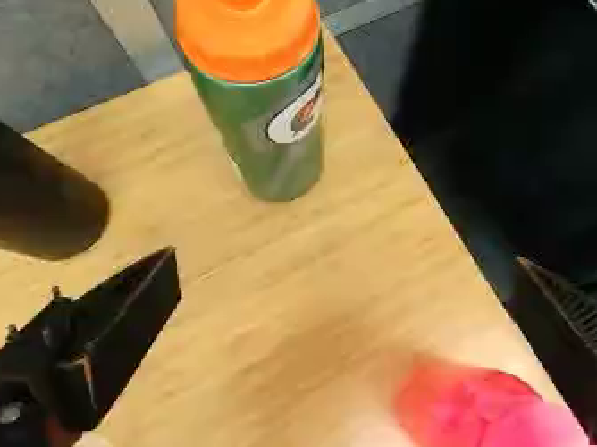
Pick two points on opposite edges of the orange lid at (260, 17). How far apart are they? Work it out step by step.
True span ≈ 6.5 cm
Edge pixels: (176, 17), (317, 17)
Span in the image = 317 - 176 = 141 px
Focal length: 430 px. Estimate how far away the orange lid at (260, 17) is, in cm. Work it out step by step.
Depth = focal length × true span / span in the image = 430 × 6.5 / 141 = 19.8 cm
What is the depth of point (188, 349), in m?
0.325
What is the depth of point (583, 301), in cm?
14.8
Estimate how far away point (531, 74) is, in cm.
44.0
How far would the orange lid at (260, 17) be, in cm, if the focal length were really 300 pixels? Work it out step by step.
Depth = focal length × true span / span in the image = 300 × 6.5 / 141 = 13.8 cm
